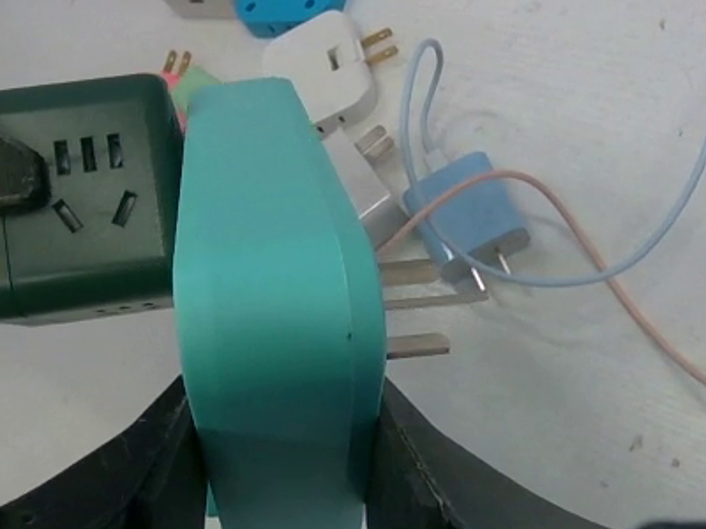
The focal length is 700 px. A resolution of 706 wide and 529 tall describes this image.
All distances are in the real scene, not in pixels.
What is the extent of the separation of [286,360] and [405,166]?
0.234m

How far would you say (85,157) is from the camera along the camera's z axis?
0.167 m

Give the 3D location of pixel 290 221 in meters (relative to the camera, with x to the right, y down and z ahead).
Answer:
(-0.010, -0.007, 0.112)

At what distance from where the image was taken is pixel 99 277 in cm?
16.2

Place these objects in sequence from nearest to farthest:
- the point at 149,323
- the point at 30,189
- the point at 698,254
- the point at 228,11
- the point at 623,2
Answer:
the point at 30,189
the point at 698,254
the point at 623,2
the point at 149,323
the point at 228,11

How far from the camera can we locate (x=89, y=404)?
1.268 feet

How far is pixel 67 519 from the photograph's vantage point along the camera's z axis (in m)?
0.070

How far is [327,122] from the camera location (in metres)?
0.367

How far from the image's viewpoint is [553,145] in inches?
12.93

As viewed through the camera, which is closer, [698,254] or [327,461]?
[327,461]

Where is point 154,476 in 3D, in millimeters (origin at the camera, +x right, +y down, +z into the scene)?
(-26, 28, 87)

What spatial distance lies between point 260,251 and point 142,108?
0.087 m

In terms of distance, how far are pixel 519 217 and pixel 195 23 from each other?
0.857ft

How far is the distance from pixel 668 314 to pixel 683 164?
0.213 feet

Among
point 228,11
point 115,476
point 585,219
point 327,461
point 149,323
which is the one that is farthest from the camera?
point 228,11

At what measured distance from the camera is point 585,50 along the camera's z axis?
0.337 metres

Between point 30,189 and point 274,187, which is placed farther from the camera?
point 30,189

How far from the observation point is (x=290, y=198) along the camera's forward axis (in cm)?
12.1

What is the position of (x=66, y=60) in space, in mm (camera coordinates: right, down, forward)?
(-204, -145, 485)

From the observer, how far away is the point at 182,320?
0.099 m

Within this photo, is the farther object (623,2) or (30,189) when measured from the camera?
(623,2)

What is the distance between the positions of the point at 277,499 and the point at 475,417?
0.189 m
